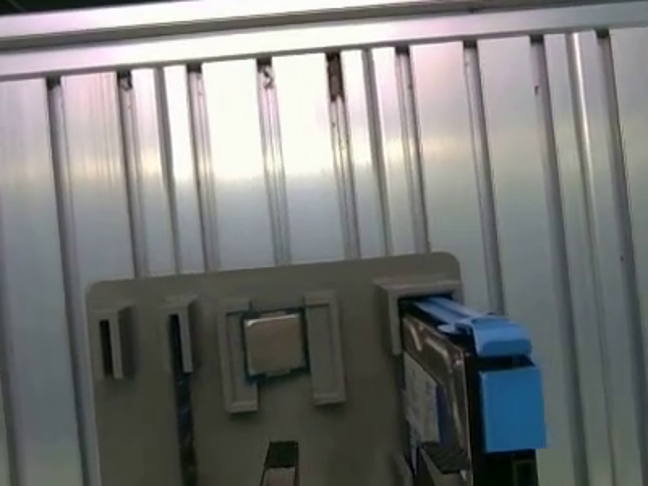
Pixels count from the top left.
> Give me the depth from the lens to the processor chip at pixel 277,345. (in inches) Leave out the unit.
13.7
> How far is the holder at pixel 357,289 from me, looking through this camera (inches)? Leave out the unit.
14.1
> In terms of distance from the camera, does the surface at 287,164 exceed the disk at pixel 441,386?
Yep.
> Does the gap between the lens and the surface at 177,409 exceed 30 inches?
Nope.
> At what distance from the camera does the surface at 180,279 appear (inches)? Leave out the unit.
14.0
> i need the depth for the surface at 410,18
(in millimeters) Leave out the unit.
371
